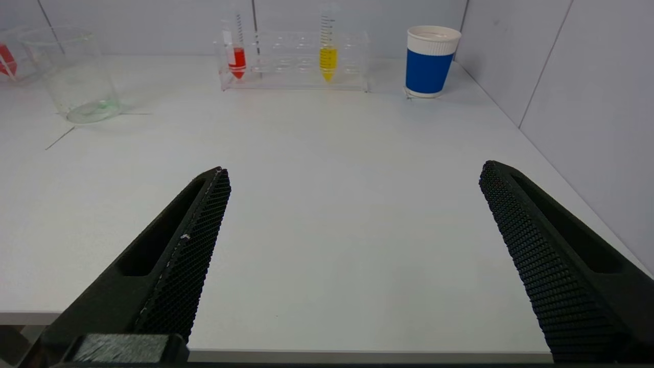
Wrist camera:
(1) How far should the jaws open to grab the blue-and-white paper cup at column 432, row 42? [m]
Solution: about 0.063 meters
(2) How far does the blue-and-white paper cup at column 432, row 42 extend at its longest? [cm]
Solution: about 11.0 centimeters
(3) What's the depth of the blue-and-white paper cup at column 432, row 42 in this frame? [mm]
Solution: about 461 millimeters
